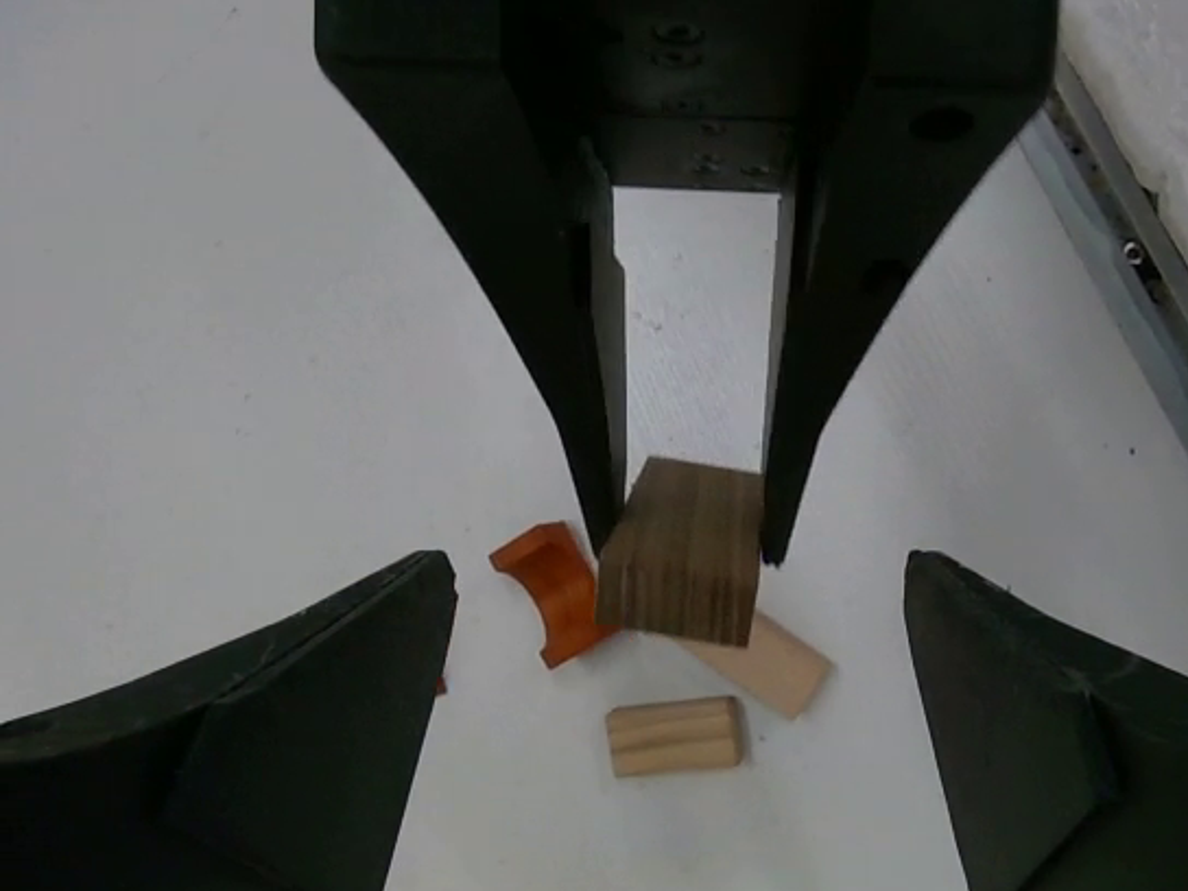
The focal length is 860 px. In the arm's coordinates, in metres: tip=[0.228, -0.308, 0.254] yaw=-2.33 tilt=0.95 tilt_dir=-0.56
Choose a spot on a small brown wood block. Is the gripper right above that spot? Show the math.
Small brown wood block: pixel (682, 555)
Where the gripper would land: (689, 568)
Gap right in the image ≈ -0.002 m
Gap up in the image ≈ 0.002 m
Image right, in the arm's axes = (cos(yaw), sin(yaw)) = (cos(-2.33), sin(-2.33)) = (-0.688, -0.725)
Image up, in the arm's axes = (-sin(yaw), cos(yaw)) = (0.725, -0.688)
Move = gap right · image right + gap up · image up = -0.002 · (-0.688, -0.725) + 0.002 · (0.725, -0.688) = (0.003, 0.000) m
Goal = tip + move = (0.228, -0.308) + (0.003, 0.000) = (0.231, -0.308) m
Length of the move = √(0.003² + 0.000²) = 0.003 m
Lined up (within 0.02 m)? 0.003 < 0.02, so yes
